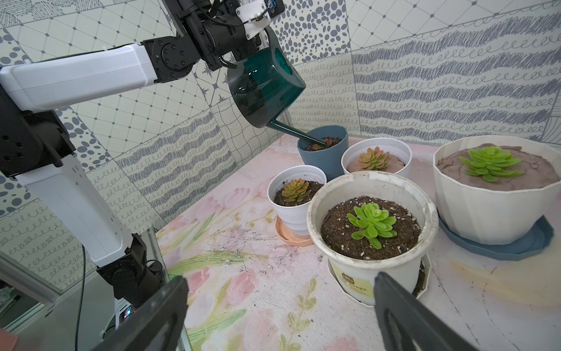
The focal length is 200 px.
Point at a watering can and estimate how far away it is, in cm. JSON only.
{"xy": [266, 88], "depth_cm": 45.4}
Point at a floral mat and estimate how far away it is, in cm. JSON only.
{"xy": [243, 274], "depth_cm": 44.0}
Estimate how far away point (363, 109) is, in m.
0.683
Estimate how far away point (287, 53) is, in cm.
78.9
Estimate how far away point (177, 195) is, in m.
0.762
